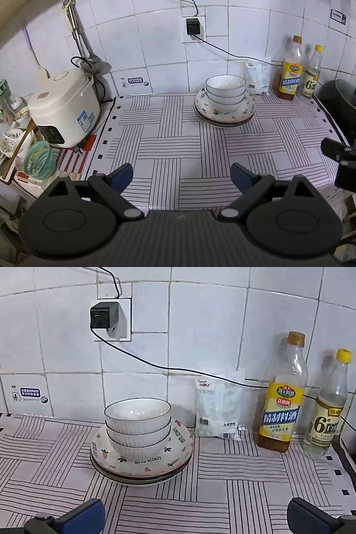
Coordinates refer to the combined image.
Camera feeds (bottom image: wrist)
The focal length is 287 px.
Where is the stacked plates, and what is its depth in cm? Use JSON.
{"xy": [142, 462], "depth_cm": 47.2}
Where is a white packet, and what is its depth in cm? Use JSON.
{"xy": [218, 405], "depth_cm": 57.2}
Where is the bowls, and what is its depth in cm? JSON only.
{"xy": [138, 422], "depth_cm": 43.1}
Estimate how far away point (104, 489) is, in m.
0.478
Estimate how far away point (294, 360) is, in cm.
50.1
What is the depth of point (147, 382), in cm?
59.9
